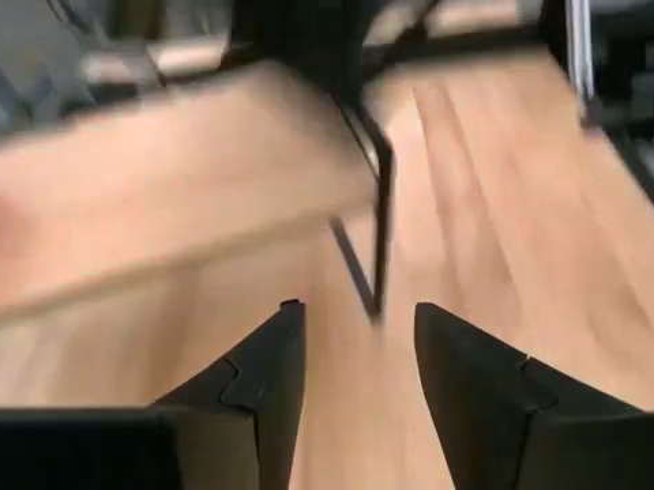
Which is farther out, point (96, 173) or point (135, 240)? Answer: point (96, 173)
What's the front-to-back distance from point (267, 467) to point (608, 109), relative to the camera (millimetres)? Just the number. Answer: 450
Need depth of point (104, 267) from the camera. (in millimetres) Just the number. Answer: 270
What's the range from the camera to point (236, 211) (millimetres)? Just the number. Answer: 286
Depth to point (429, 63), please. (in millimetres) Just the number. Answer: 641
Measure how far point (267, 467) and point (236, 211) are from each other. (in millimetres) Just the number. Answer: 231
